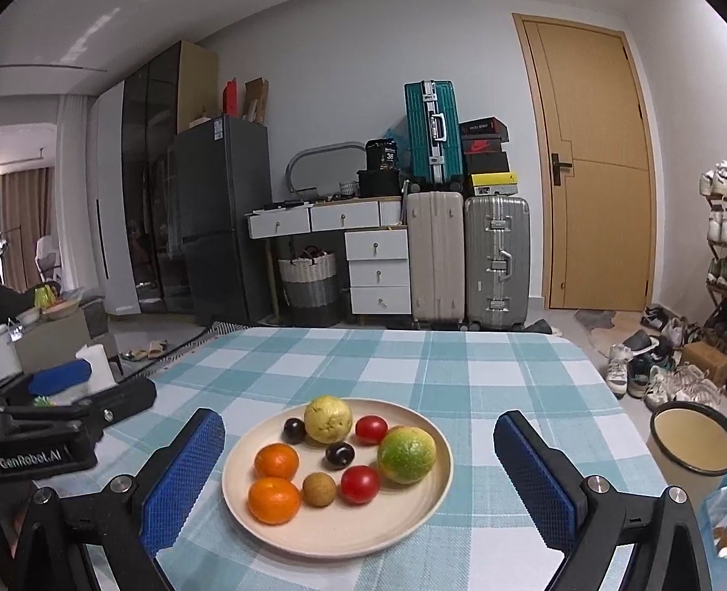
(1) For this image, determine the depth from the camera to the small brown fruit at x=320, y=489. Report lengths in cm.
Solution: around 22.0 cm
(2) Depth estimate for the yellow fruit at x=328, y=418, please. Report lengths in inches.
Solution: around 11.3 in
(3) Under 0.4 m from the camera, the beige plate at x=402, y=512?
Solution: yes
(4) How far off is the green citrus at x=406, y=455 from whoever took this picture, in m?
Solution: around 0.231 m
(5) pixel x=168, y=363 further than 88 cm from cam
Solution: yes
